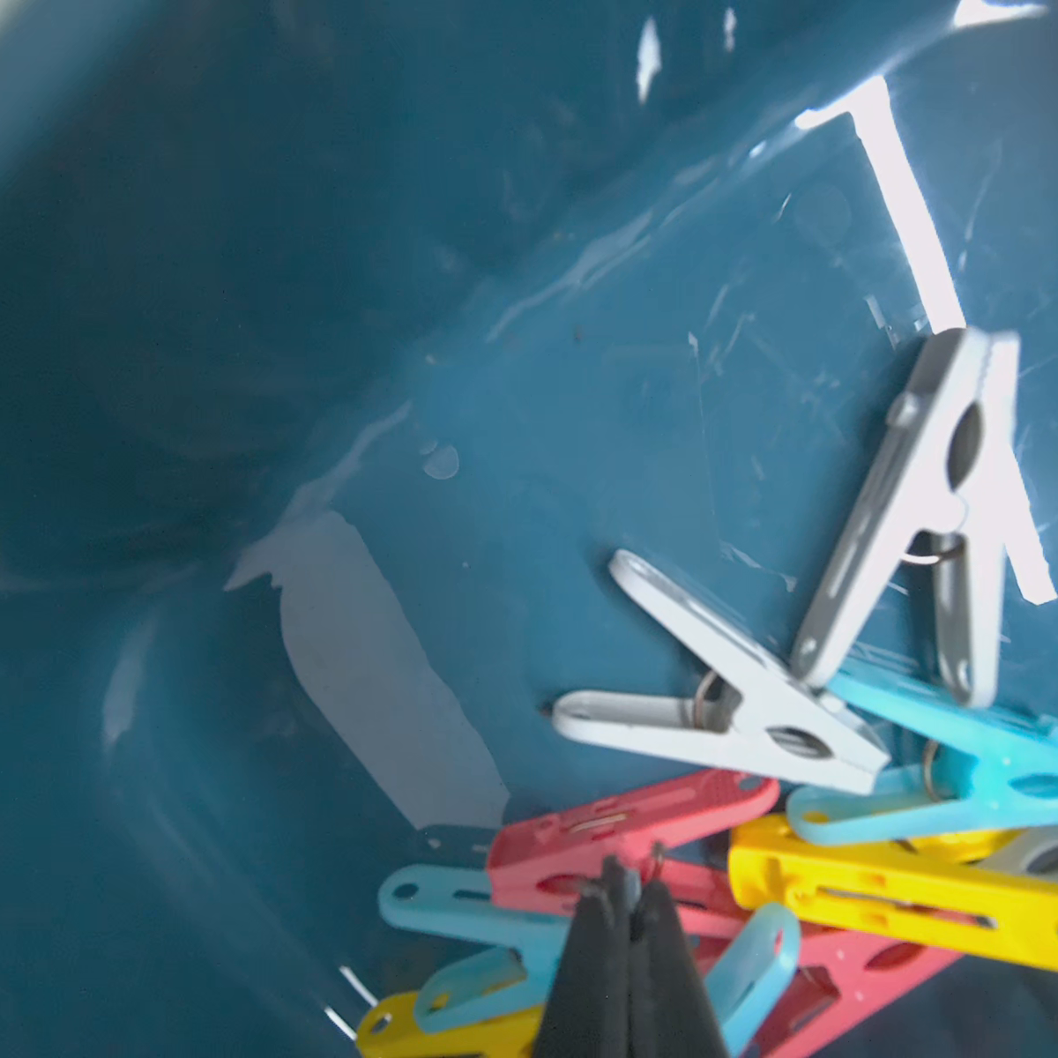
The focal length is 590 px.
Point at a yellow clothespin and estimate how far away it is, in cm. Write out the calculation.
Pixel: (878, 887)
Edges: (913, 942), (932, 858)
Size in pixels = √((932 - 913)² + (942 - 858)²) = 86 px
Real size ≈ 1.4 cm
Distance = focal length · real size / size in pixels = 590 · 1.4 / 86 = 9.6 cm
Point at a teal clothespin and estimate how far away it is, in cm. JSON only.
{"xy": [437, 901], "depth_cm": 11.5}
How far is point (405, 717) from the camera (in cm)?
11.3
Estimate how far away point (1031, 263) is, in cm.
9.0
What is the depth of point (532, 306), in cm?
9.3
